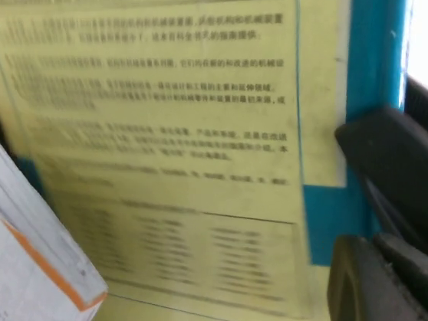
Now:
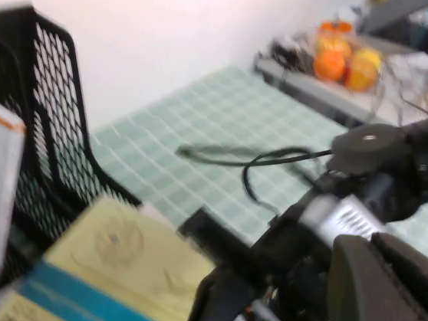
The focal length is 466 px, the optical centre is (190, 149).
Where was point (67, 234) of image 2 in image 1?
out of view
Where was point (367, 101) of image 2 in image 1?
out of view
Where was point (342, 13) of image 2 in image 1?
out of view
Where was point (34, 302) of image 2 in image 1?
out of view
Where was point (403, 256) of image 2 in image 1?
on the gripper
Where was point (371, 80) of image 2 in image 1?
out of view
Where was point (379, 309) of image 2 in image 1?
on the gripper
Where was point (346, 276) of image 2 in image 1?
on the gripper
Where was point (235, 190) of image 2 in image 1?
out of view
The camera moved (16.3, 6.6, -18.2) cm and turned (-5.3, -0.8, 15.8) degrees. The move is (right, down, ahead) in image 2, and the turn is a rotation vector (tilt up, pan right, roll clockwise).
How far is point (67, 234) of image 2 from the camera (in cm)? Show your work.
Match in image 1: out of view, so can't triangulate
Depth by eye ≈ 48.1 cm
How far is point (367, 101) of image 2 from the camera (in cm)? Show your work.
Match in image 1: out of view, so can't triangulate
Depth by eye ≈ 111.1 cm
